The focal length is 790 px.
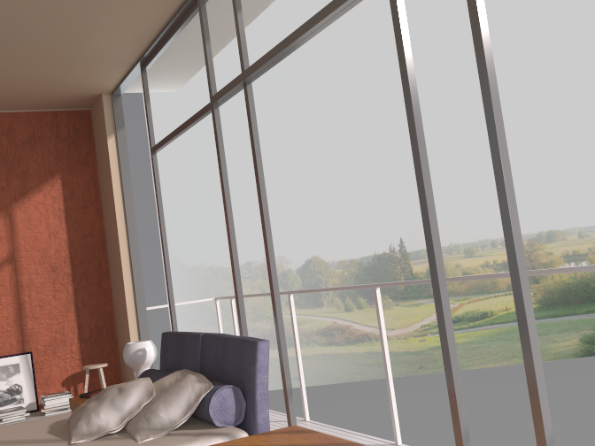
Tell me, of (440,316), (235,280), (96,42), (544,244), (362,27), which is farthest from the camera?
(362,27)

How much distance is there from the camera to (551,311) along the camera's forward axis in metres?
22.5

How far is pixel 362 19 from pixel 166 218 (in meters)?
8.89

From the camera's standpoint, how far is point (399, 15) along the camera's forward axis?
307 centimetres

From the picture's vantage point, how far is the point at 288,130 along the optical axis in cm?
2467

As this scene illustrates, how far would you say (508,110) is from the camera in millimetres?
22963

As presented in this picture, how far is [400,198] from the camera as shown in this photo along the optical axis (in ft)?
77.8

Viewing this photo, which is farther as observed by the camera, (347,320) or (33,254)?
(347,320)

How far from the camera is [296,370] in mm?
24408

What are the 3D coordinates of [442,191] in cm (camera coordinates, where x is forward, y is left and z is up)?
(2341, -434, 94)

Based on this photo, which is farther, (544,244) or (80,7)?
(544,244)

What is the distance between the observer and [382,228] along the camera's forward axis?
23844 mm

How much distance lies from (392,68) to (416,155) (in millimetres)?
21439

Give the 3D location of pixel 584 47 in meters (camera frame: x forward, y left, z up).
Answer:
(22.46, -8.36, 5.11)

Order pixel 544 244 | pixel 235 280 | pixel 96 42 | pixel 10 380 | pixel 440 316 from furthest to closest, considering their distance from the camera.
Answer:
pixel 544 244 > pixel 10 380 > pixel 96 42 > pixel 235 280 > pixel 440 316

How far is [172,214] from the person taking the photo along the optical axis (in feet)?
83.9

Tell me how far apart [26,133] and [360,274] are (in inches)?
670

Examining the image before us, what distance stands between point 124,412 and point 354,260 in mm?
20287

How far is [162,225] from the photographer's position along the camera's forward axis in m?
6.60

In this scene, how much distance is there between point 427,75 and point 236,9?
19.7 m

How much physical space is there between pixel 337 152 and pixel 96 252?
16834mm

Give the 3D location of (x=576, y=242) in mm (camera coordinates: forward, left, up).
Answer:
(22403, -8049, -575)
